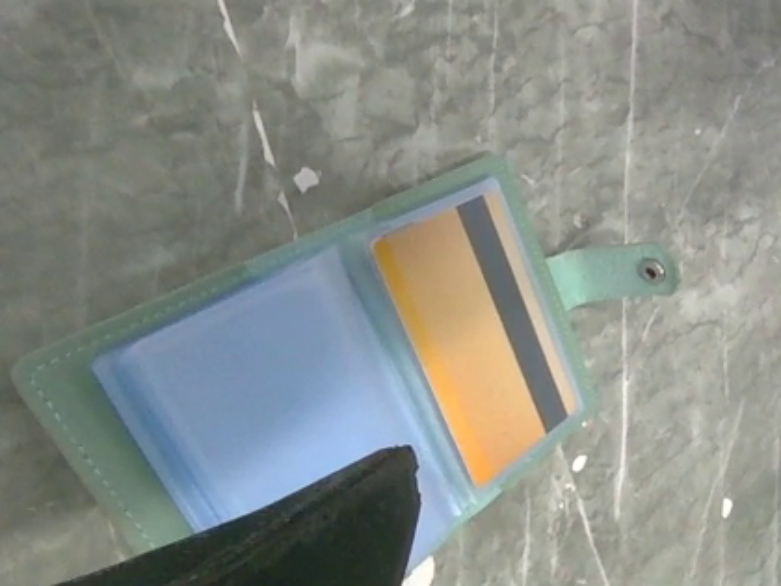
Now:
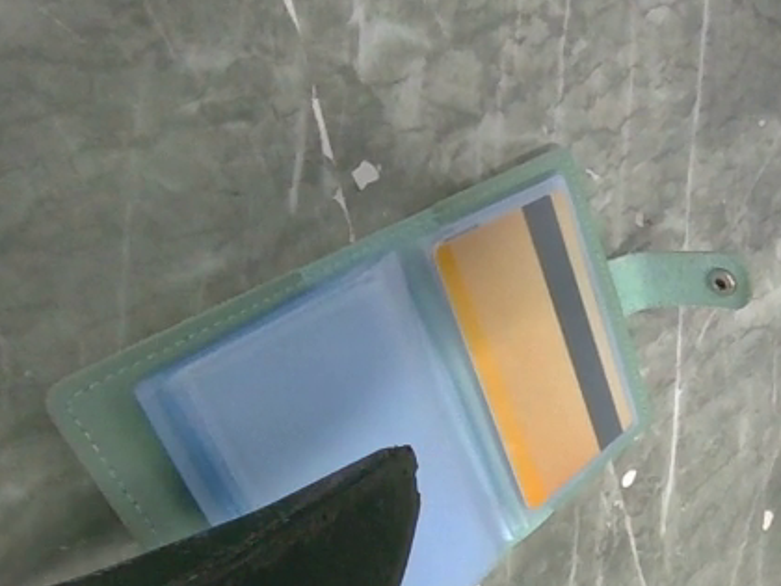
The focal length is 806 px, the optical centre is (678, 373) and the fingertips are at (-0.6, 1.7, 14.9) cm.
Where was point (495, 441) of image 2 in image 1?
[441, 423]
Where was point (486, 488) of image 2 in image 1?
[434, 466]
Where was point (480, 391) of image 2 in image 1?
[424, 376]
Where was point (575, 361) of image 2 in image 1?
[517, 351]
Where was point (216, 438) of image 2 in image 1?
[170, 410]
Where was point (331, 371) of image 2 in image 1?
[279, 353]
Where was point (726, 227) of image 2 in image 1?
[666, 229]
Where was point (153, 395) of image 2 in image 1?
[109, 370]
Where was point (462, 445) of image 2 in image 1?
[408, 426]
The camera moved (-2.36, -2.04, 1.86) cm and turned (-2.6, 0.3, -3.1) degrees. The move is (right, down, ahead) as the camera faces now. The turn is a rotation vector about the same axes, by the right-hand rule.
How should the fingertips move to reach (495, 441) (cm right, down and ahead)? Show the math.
Match in image 1: (441, 423)
Lens distortion: small
Without the rotation = (441, 423) rotated by (2.6, -0.3, 3.1) degrees = (435, 373)
Shift in y = 373 − 441 = -68 px
Pixels from centre = 373 − 373 = 0 px
Depth = (focal length × move down − pixels from centre × move ahead) ÷ shift = (806 × (-2.04) − 0 × 1.86) ÷ (-68) = (-1644.24 − 0) ÷ (-68) = -1644.24 ÷ (-68) = 24.2 cm
Right of the camera = (x − centre x) × depth ÷ focal length = (495 − 678) × 24.2 ÷ 806 = -5.5 cm
Down from the camera = (y − centre y) × depth ÷ focal length = (441 − 373) × 24.2 ÷ 806 = 2.0 cm
Offset = (right, down, depth) − fingertips = (-5.5, 2.0, 24.2) − (-0.6, 1.7, 14.9) = (-4.9, 0.3, 9.3) cm
Is that point where the fingertips would close? no
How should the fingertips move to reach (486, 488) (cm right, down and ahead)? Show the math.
Match in image 1: (434, 466)
Lens distortion: small
Without the rotation = (434, 466) rotated by (2.6, -0.3, 3.1) degrees = (427, 416)
Shift in y = 416 − 488 = -72 px
Pixels from centre = 416 − 373 = 43 px
Depth = (focal length × move down − pixels from centre × move ahead) ÷ shift = (806 × (-2.04) − 43 × 1.86) ÷ (-72) = (-1644.24 − 79.98) ÷ (-72) = -1724.22 ÷ (-72) = 23.9 cm
Right of the camera = (x − centre x) × depth ÷ focal length = (486 − 678) × 23.9 ÷ 806 = -5.7 cm
Down from the camera = (y − centre y) × depth ÷ focal length = (488 − 373) × 23.9 ÷ 806 = 3.4 cm
Offset = (right, down, depth) − fingertips = (-5.7, 3.4, 23.9) − (-0.6, 1.7, 14.9) = (-5.1, 1.7, 9.0) cm
Is that point where the fingertips would close? no
